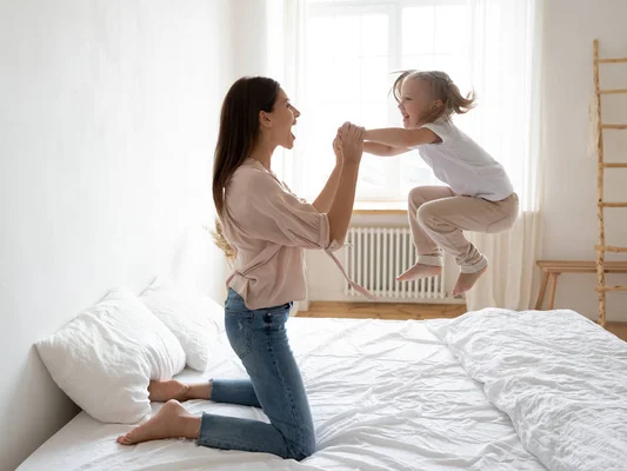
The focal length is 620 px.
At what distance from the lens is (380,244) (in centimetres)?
472

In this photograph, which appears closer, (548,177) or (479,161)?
(479,161)

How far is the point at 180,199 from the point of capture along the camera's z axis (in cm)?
324

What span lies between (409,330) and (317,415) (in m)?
0.92

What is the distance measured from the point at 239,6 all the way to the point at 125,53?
6.40 ft

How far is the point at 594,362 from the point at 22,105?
2.03 meters

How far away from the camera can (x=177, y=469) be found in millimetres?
1616

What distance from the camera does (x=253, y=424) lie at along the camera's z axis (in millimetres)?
1787

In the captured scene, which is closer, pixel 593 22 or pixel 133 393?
pixel 133 393

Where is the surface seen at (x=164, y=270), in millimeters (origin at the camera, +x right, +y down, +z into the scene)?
(-713, 165, 2961)

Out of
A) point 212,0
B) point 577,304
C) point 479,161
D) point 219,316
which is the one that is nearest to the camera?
point 479,161

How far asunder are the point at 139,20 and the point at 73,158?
90cm

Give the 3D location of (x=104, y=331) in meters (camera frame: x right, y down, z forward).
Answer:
(-0.69, 0.31, 2.03)

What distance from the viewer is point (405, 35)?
186 inches

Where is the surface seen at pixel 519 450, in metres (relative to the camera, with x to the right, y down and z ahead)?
(0.57, 0.59, 1.72)

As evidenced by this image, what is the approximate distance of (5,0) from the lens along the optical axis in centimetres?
172

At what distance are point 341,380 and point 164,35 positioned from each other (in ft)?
6.03

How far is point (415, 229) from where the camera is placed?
89.7 inches

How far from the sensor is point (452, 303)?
4.74 metres

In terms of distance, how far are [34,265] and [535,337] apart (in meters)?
1.82

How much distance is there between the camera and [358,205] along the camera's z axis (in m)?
4.82

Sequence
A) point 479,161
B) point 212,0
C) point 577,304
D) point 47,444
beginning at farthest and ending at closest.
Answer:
point 577,304
point 212,0
point 479,161
point 47,444
